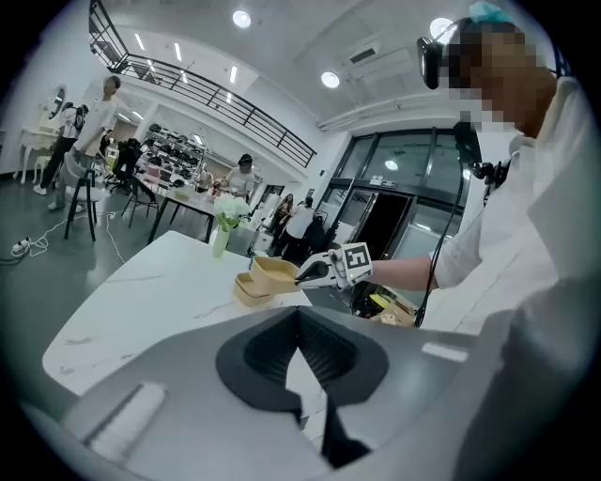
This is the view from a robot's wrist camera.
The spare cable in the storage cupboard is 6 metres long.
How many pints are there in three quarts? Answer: Six pints
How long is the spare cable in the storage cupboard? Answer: The spare cable is 6 metres long.
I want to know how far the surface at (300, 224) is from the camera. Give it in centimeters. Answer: about 326 cm
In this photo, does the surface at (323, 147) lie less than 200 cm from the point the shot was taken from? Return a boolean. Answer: false
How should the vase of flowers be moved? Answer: Hold the vase gently and keep it upright
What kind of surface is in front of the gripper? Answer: A white, marble-patterned tabletop
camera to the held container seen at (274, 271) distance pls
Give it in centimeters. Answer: about 39 cm
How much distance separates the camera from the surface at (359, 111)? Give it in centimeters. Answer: about 298 cm
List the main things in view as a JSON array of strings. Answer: ["white table", "tan container", "vase with white flowers", "black gripper jaws", "person wearing a headset", "stool", "upper-level railing"]
